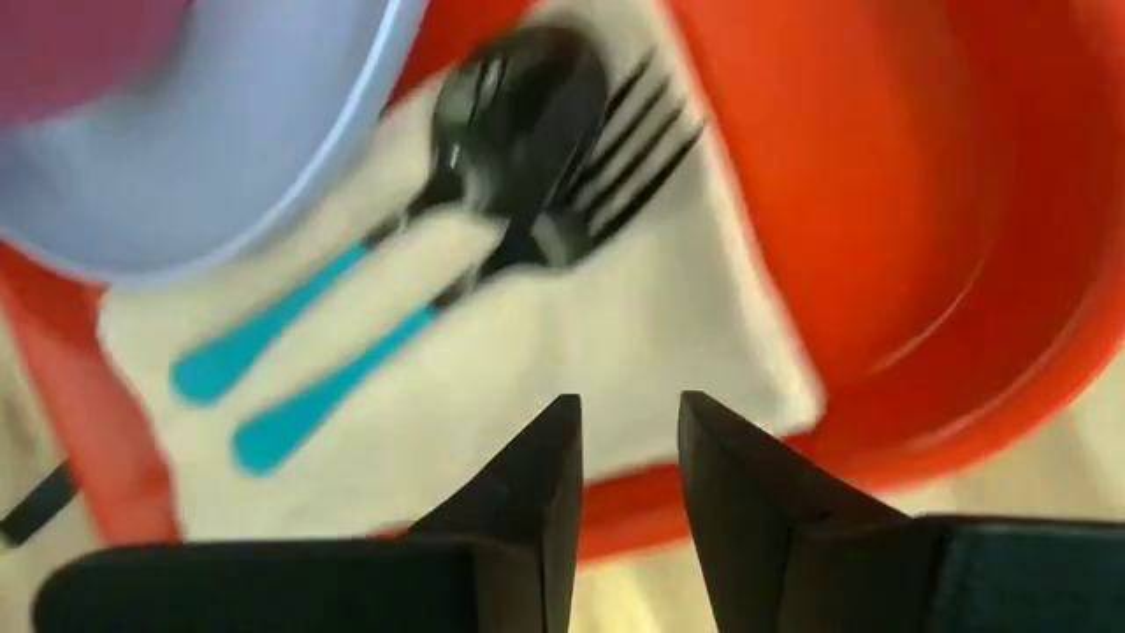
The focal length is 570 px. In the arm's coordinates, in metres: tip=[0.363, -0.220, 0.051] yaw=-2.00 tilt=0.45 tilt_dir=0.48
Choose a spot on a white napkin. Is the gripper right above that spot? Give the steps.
White napkin: pixel (658, 324)
Going straight down, the gripper lands at: (675, 371)
Offset right in the picture ≈ -0.005 m
Offset up in the picture ≈ 0.013 m
Picture right, in the arm's axes = (cos(yaw), sin(yaw)) = (cos(-2.00), sin(-2.00)) = (-0.416, -0.909)
Picture up, in the arm's axes = (-sin(yaw), cos(yaw)) = (0.909, -0.416)
Move = offset right × picture right + offset up × picture up = -0.005 × (-0.416, -0.909) + 0.013 × (0.909, -0.416) = (0.014, -0.001) m
Target = tip + move = (0.363, -0.220) + (0.014, -0.001) = (0.377, -0.221) m
Distance to move = √(0.014² + (-0.001)²) = 0.014 m
Lined up (within 0.02 m)? 0.014 < 0.02, so yes
